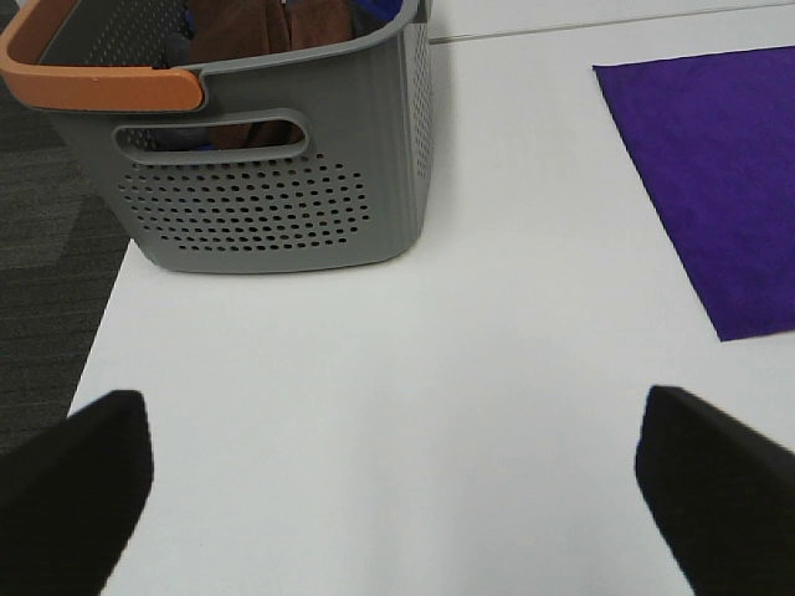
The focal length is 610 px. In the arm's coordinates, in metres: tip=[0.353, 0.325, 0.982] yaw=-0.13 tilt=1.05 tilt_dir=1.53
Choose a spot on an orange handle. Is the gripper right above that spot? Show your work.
Orange handle: pixel (101, 75)
Spot straight below the gripper: below the picture
Error right in the picture ≈ -0.172 m
Error up in the picture ≈ 0.249 m
Picture right, in the arm's axes = (cos(yaw), sin(yaw)) = (cos(-0.13), sin(-0.13)) = (0.992, -0.130)
Picture up, in the arm's axes = (-sin(yaw), cos(yaw)) = (0.130, 0.992)
Move = error right × picture right + error up × picture up = -0.172 × (0.992, -0.130) + 0.249 × (0.130, 0.992) = (-0.138, 0.269) m
Target = tip + move = (0.353, 0.325) + (-0.138, 0.269) = (0.215, 0.594) m
Length of the move = √((-0.138)² + 0.269²) = 0.302 m
Lined up (within 0.02 m)? 0.302 ≥ 0.02, so no
